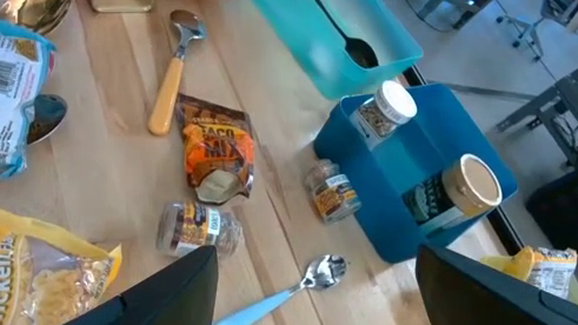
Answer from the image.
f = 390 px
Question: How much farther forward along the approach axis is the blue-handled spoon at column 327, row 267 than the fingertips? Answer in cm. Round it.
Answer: 21

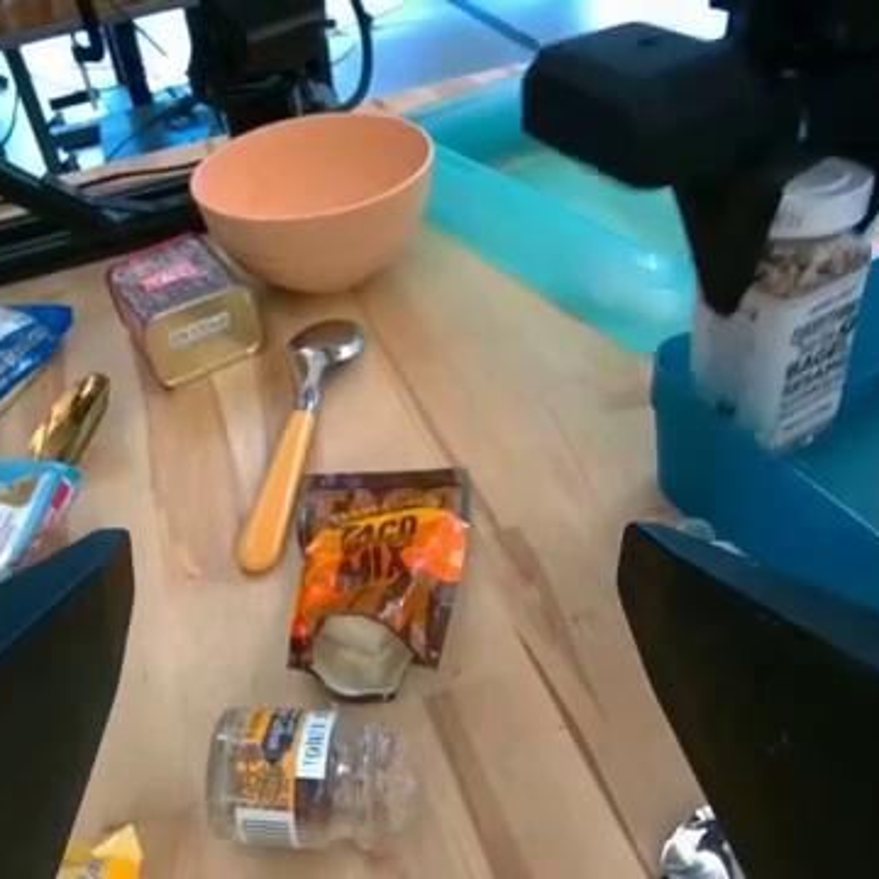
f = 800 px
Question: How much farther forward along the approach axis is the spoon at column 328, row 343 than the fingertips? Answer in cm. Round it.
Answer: 35

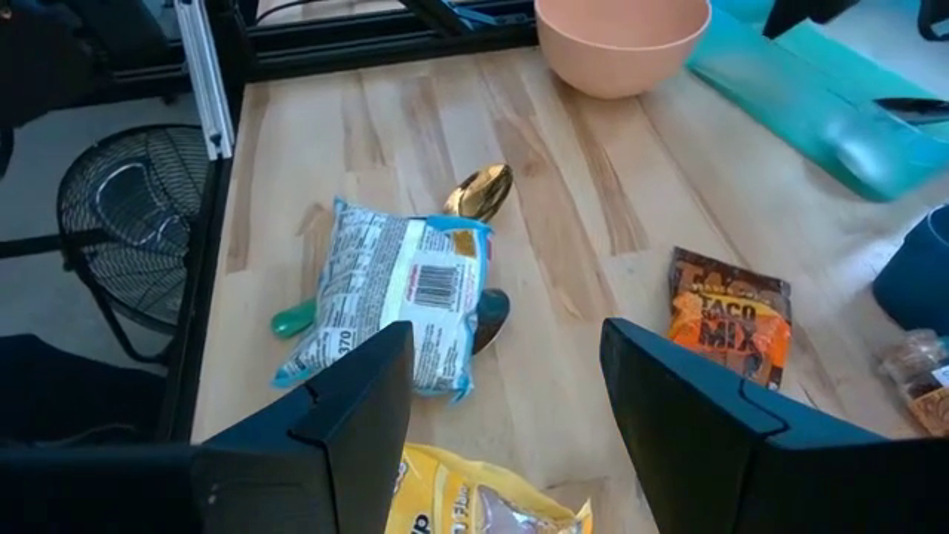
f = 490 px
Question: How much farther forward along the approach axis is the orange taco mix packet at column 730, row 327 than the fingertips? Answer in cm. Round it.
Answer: 16

